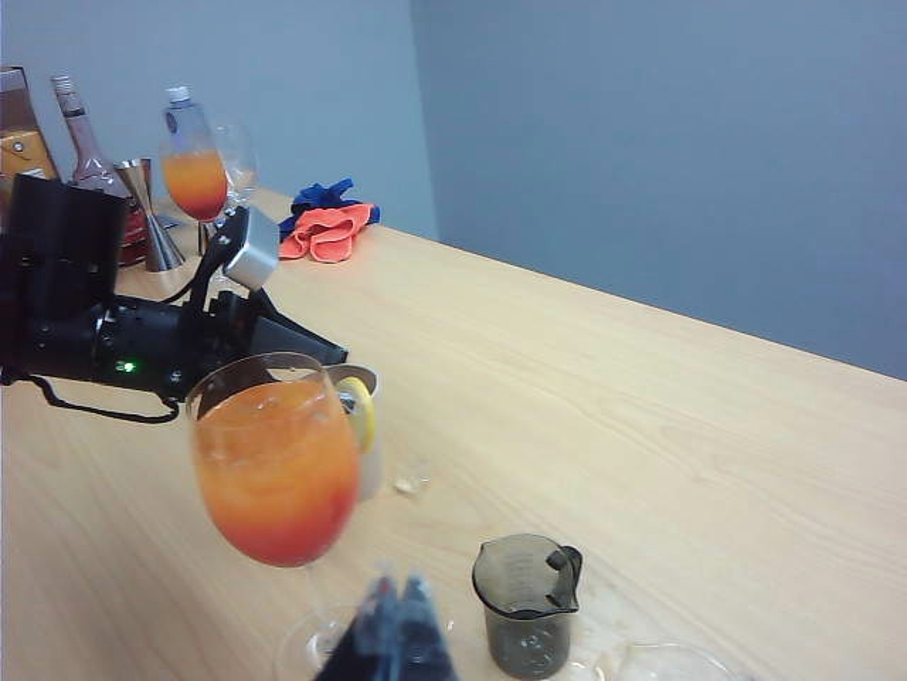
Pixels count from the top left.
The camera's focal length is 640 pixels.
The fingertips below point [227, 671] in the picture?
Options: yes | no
no
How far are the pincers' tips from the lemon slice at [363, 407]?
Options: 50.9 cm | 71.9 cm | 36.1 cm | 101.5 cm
36.1 cm
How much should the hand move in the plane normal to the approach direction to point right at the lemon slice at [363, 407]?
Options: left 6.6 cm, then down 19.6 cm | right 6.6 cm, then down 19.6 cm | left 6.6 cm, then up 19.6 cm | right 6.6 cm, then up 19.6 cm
left 6.6 cm, then down 19.6 cm
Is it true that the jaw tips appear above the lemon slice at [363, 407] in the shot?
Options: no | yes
no
